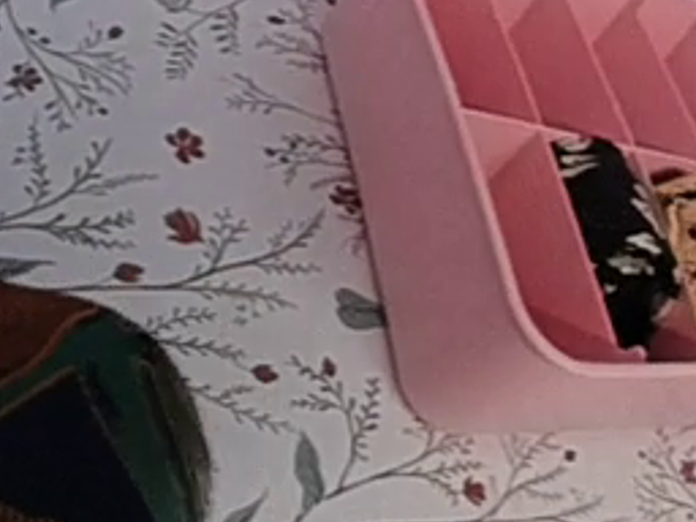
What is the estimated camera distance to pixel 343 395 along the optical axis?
34.9 cm

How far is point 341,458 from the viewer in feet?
1.098

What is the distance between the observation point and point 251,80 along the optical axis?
41.0cm

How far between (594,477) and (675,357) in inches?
2.52

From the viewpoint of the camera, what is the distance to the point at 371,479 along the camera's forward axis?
33.7cm

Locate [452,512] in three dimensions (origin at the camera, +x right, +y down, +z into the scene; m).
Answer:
(0.042, 0.096, 0.348)

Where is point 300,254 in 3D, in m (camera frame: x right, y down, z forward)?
(-0.019, -0.003, 0.372)

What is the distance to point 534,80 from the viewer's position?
0.468 metres

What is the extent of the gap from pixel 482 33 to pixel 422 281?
0.447ft

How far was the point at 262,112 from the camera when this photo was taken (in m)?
0.401

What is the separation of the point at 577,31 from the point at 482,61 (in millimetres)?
68

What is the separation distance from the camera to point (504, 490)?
0.365 metres

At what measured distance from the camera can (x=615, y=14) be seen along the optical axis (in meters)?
0.495

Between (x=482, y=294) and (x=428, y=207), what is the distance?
0.049 meters

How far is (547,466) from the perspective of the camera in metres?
0.382

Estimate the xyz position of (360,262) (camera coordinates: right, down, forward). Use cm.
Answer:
(0.5, 0.1, 38.7)

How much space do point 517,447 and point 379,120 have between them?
5.80 inches
